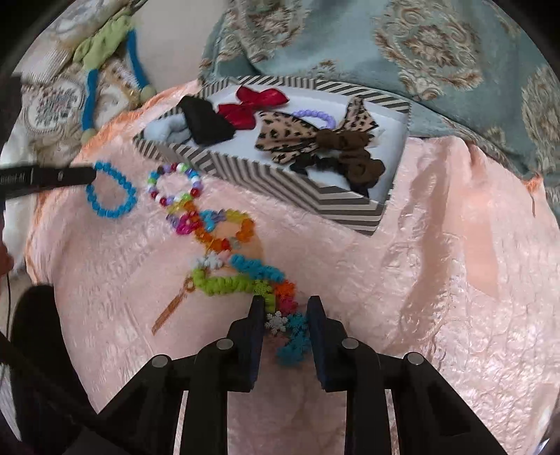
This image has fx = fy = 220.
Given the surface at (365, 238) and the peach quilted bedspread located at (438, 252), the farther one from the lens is the surface at (365, 238).
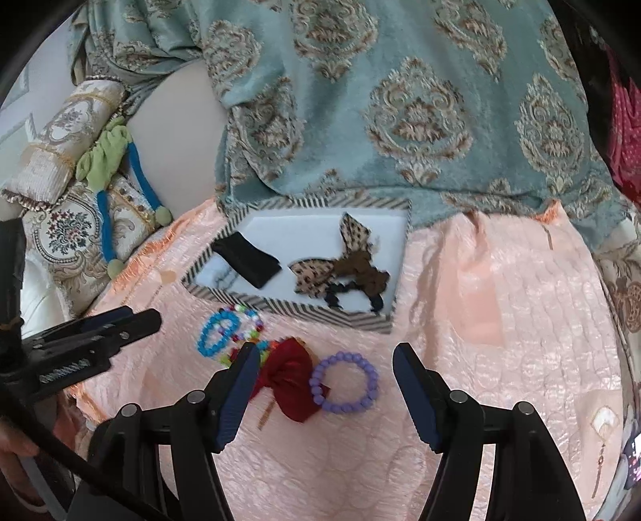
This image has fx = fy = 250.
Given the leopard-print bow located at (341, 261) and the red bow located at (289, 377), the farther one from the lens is the leopard-print bow.
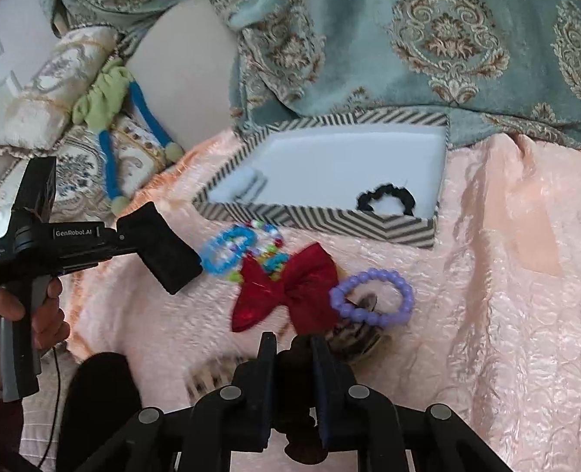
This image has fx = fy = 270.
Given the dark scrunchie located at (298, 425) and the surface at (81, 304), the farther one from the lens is the surface at (81, 304).
